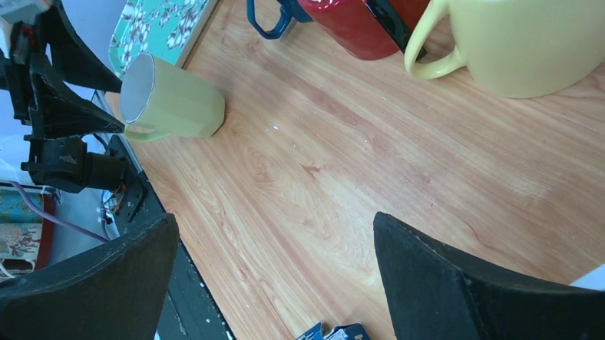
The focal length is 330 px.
### Would moving the yellow mug at column 529, row 49 rightward in the camera view bring it horizontally closer to the handle at column 429, row 70? Return JSON.
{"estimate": "no"}

### In which direction, right or left, would the yellow mug at column 529, row 49 travel across the frame if it were taken away from the middle? Return JSON.
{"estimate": "right"}

### Towing the yellow mug at column 529, row 49 and the handle at column 429, row 70 away from the lens together, is the yellow mug at column 529, row 49 the trailing one? Return JSON.
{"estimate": "yes"}

